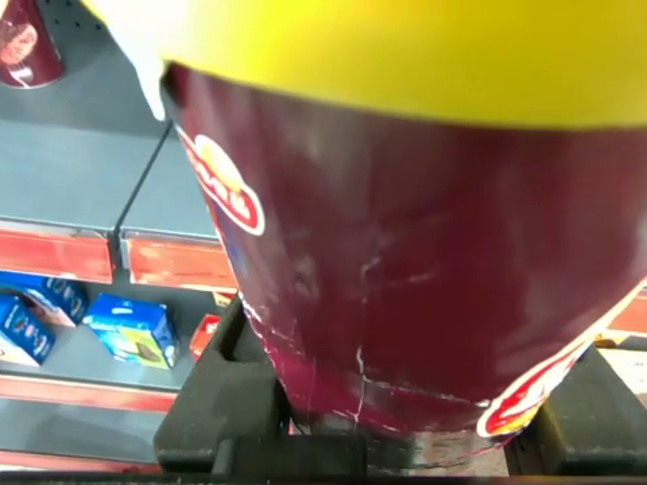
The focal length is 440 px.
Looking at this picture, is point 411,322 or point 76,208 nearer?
point 411,322

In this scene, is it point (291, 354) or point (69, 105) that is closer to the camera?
point (291, 354)

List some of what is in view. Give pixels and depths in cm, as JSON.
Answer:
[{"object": "shelf can", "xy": [14, 34], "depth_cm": 46.7}]

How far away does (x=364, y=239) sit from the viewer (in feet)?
0.153

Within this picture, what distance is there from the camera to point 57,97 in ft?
1.641

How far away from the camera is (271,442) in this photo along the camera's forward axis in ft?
0.233

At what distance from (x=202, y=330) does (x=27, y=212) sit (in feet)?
0.982

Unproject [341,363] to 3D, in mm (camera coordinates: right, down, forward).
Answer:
(3, 17, 63)

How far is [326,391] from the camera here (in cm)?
7.1

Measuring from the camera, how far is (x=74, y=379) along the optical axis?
0.709m

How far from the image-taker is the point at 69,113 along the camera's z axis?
1.596ft

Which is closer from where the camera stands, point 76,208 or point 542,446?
point 542,446

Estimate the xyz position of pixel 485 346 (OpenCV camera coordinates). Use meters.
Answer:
(0.021, 0.013, 0.054)

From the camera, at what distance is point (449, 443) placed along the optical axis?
0.244ft

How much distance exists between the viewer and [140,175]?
0.441 meters

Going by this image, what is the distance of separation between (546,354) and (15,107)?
1.909 ft

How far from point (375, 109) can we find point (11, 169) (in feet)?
1.658
